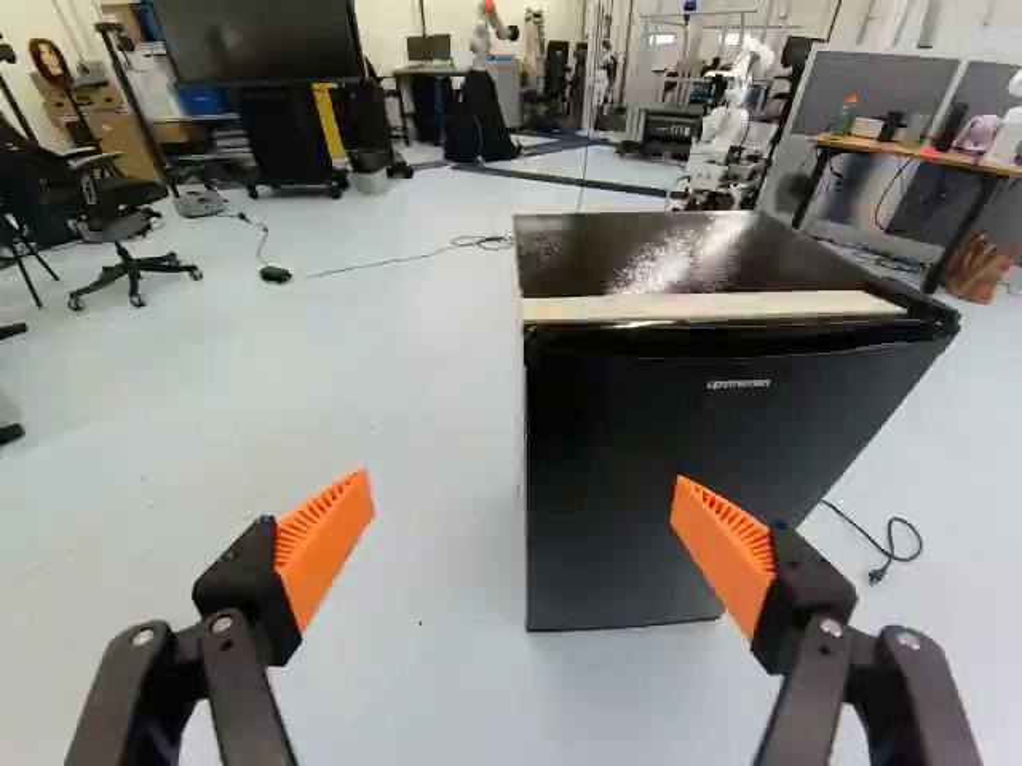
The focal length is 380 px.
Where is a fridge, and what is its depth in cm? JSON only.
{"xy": [639, 431], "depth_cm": 46.2}
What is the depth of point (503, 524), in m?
1.09
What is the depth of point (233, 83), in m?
2.94
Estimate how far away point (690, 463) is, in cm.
50.6
